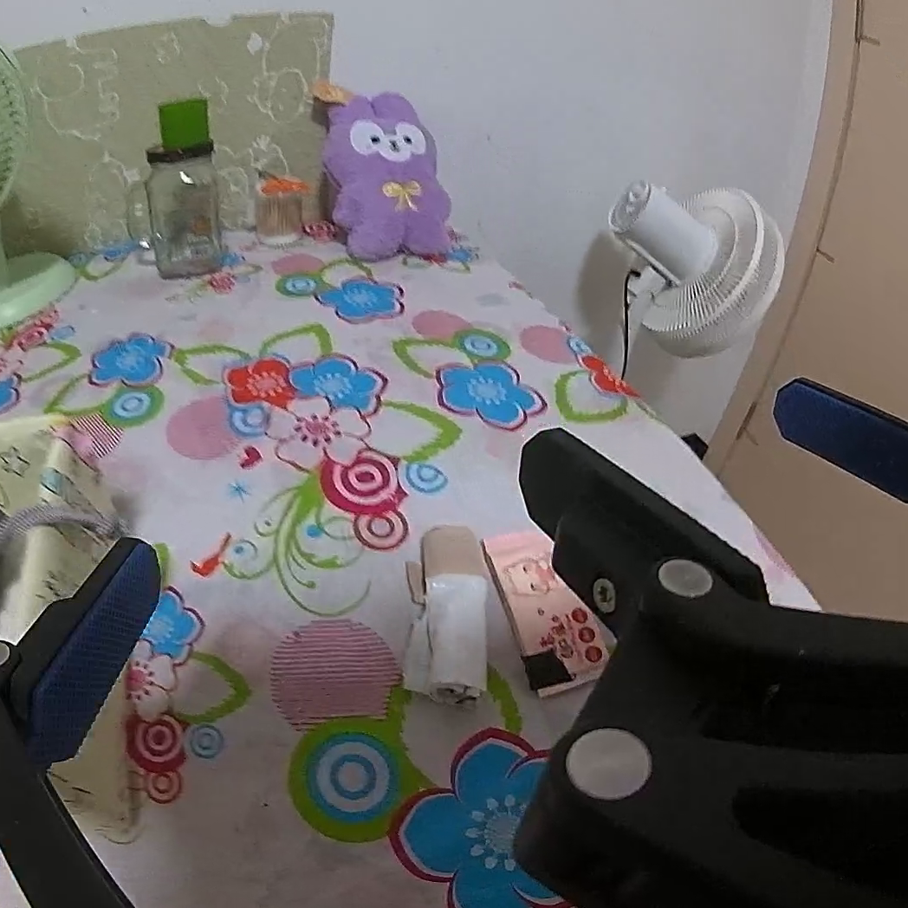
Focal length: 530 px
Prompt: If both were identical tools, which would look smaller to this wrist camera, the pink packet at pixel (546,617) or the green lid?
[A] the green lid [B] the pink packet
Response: A

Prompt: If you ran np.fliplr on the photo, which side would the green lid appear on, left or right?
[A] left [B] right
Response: B

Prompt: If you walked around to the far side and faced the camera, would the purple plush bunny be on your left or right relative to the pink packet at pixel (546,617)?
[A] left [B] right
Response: B

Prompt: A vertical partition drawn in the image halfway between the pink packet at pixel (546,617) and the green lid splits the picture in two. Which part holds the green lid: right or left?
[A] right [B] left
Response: B

